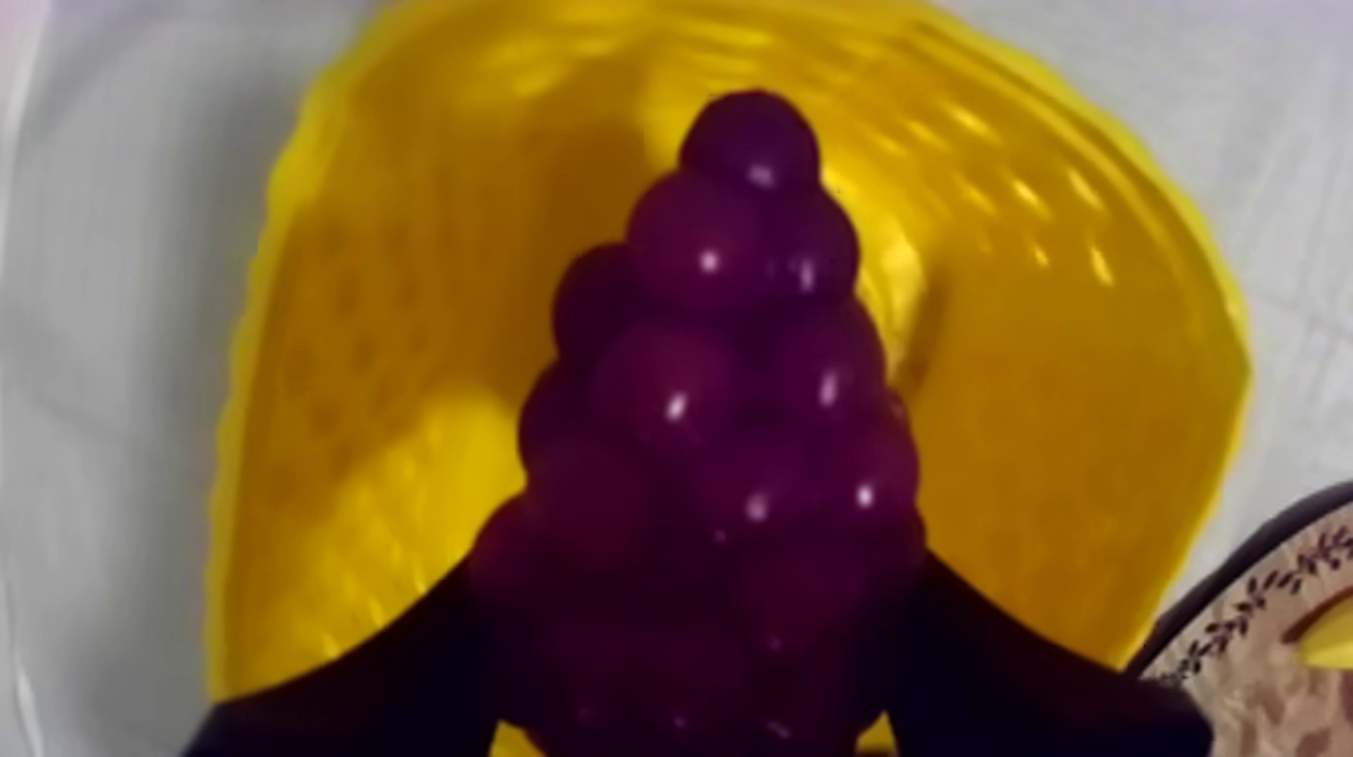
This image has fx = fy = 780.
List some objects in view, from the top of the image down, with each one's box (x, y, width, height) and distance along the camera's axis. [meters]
- yellow object: [209, 0, 1039, 697]; 0.178 m
- patterned plate: [1130, 481, 223, 276]; 0.250 m

